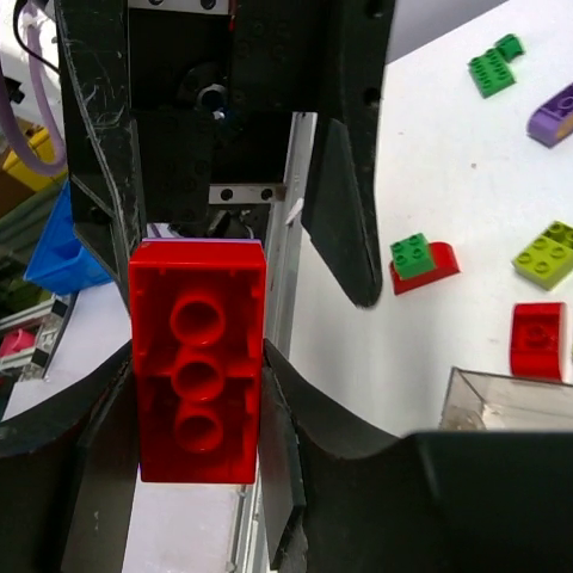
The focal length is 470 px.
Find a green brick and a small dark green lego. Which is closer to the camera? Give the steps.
Green brick: pixel (561, 247), depth ≈ 36.2 cm
Small dark green lego: pixel (412, 259), depth ≈ 42.9 cm
Depths: 36.2 < 42.9
Closer: green brick
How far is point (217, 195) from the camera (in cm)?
22.2
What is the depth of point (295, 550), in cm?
7.7
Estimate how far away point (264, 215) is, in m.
0.666
